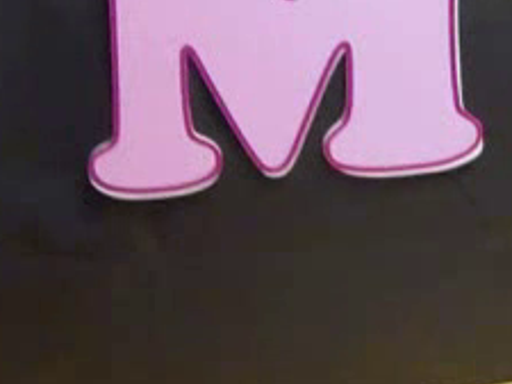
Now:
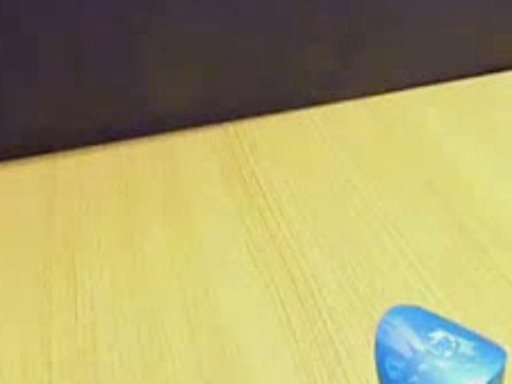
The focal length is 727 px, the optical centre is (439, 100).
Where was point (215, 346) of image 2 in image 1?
out of view
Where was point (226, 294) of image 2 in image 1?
out of view
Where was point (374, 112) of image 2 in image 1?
out of view
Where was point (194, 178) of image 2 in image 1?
out of view
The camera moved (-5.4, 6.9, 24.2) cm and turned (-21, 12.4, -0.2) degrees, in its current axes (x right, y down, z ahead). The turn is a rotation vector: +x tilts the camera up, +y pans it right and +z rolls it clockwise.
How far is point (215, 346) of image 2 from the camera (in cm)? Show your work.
Same point in image 1: out of view, so can't triangulate
Estimated depth ≈ 33.6 cm
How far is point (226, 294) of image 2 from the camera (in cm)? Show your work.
Same point in image 1: out of view, so can't triangulate
Estimated depth ≈ 37.4 cm
